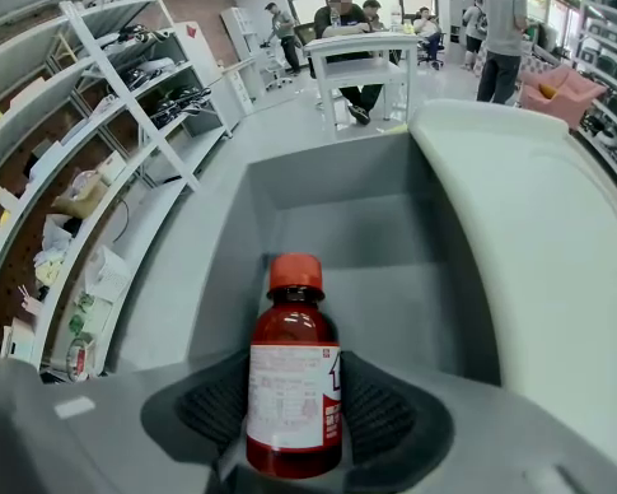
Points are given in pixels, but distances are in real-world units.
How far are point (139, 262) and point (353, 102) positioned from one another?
2202 millimetres

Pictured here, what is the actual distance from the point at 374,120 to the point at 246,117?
1.864m

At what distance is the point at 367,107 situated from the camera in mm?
1531

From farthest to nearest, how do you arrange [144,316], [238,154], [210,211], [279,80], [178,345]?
[279,80]
[238,154]
[210,211]
[144,316]
[178,345]

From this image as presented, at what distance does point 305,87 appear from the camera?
9.020 ft

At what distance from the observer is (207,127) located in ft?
6.568

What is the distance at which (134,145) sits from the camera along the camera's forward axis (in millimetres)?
1373

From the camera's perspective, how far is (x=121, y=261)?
1007 mm

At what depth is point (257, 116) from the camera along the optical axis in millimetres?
2357

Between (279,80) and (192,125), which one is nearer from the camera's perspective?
(192,125)

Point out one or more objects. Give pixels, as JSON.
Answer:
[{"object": "box", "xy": [365, 228]}, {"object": "white lid", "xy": [531, 266]}, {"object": "small bottle", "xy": [293, 369]}]

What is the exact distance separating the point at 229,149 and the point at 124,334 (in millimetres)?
2011

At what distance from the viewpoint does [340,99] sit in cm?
203.6

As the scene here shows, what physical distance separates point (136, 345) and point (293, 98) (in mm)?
3375

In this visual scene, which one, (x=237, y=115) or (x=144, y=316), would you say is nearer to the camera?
(x=144, y=316)

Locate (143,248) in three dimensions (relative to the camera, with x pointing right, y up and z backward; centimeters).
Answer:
(-120.8, 0.0, -113.8)

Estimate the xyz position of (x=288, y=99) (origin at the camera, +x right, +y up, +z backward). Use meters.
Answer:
(-0.276, 2.198, -2.497)

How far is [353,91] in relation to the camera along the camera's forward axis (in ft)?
4.842
